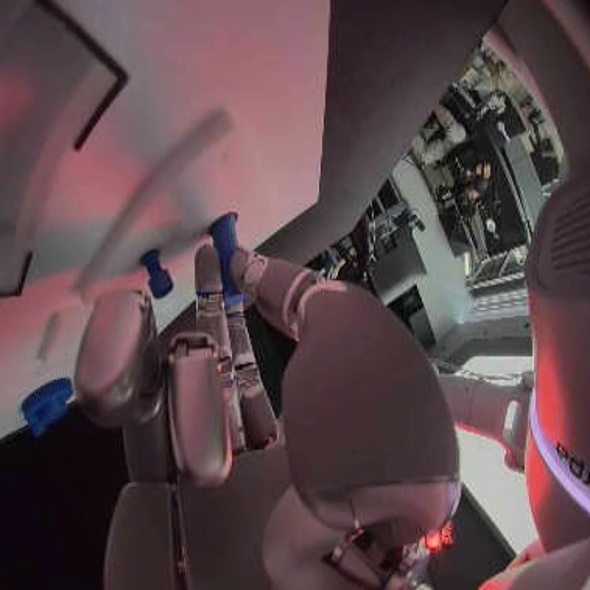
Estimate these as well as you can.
<question>Do you have the blue peg in sight?</question>
<answer>Yep.</answer>
